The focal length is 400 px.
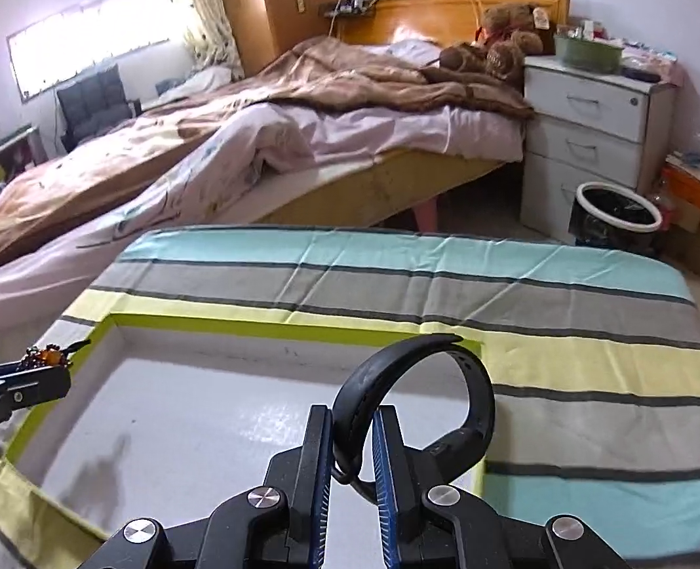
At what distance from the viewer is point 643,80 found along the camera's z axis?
78.1 centimetres

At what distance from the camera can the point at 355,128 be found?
0.908 m

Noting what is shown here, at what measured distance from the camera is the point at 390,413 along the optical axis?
110mm

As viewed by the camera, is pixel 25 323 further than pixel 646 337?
Yes

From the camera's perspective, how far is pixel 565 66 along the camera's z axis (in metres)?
0.903

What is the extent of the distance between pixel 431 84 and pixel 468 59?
0.551 feet

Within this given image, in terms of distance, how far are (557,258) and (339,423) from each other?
269mm

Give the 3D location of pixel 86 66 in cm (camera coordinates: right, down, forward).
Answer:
(-178.2, -154.2, 203.5)

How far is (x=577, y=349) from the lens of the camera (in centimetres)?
23.1

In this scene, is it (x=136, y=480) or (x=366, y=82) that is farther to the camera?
(x=366, y=82)

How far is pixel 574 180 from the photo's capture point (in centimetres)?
105.7

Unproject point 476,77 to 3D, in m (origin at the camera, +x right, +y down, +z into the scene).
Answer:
(0.392, -0.655, 1.101)

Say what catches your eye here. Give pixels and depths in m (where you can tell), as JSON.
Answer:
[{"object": "striped cloth", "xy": [581, 337], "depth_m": 0.237}, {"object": "black watch band", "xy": [417, 396]}]

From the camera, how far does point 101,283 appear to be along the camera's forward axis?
15.24 inches

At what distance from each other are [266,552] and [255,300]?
26.9cm

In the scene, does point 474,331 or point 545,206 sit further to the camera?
point 545,206

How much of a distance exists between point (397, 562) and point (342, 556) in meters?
0.122

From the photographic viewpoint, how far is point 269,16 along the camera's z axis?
191.4 centimetres
